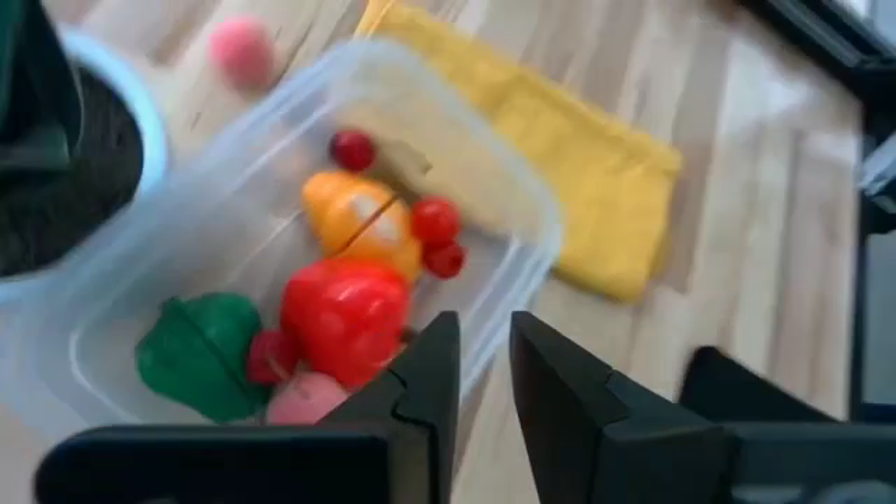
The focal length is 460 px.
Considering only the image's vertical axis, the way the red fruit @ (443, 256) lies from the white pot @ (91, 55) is down.
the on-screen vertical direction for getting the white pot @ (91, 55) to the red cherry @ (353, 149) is down
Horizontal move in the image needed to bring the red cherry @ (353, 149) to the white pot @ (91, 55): left.
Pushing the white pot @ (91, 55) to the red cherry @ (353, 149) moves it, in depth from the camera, farther
